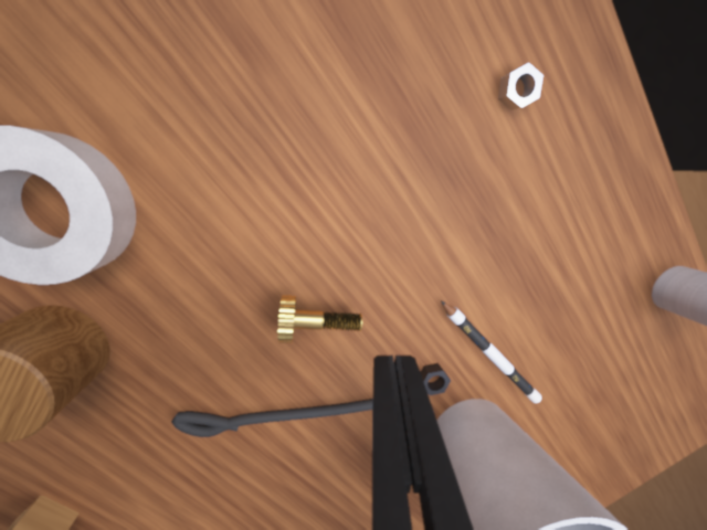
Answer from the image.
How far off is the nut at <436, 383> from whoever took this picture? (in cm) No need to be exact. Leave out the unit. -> 20
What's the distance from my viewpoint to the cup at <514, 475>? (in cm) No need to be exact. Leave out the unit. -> 15
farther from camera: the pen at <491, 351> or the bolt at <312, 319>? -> pen
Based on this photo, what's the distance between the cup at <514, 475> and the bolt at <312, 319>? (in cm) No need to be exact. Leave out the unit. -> 12
